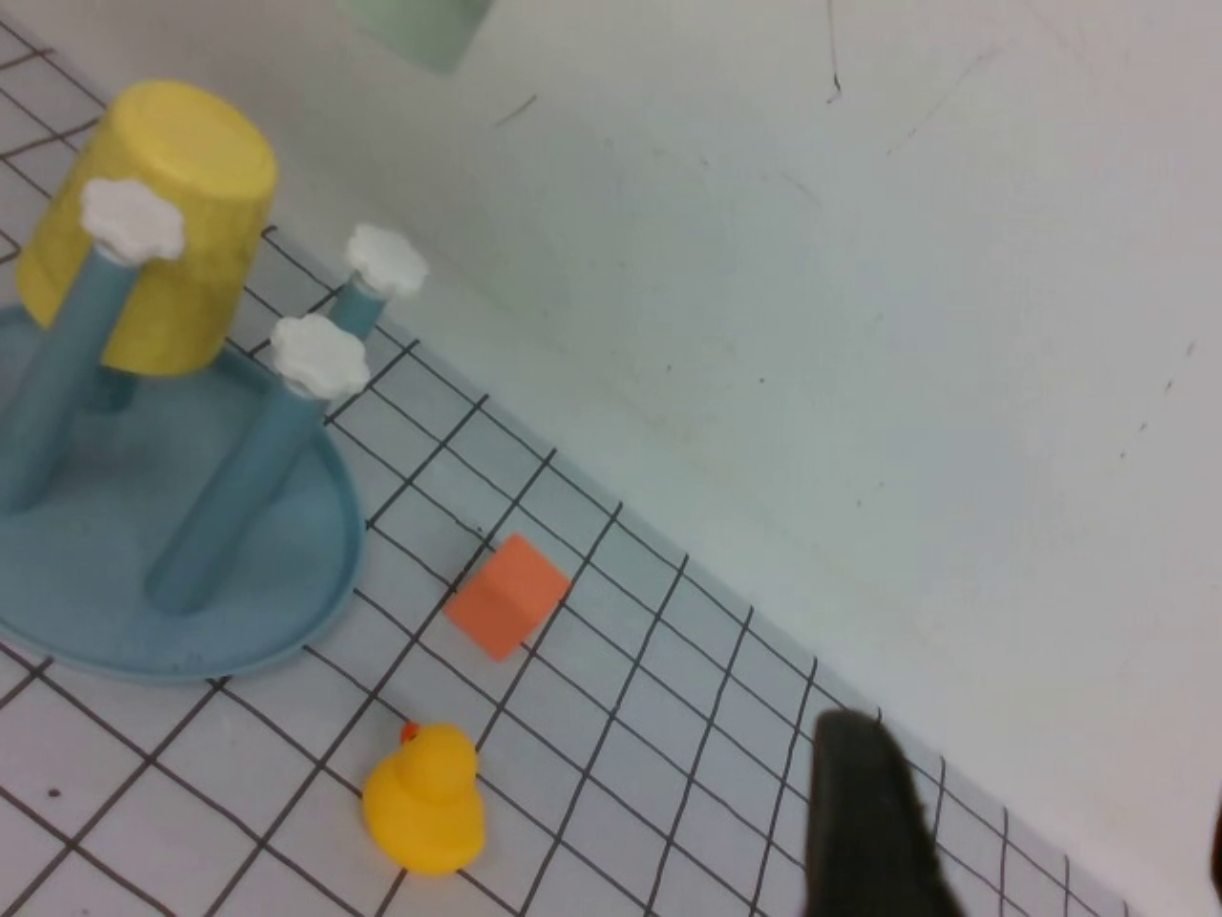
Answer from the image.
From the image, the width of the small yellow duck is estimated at 4.0 centimeters.
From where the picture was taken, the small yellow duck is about 38.7 centimeters away.
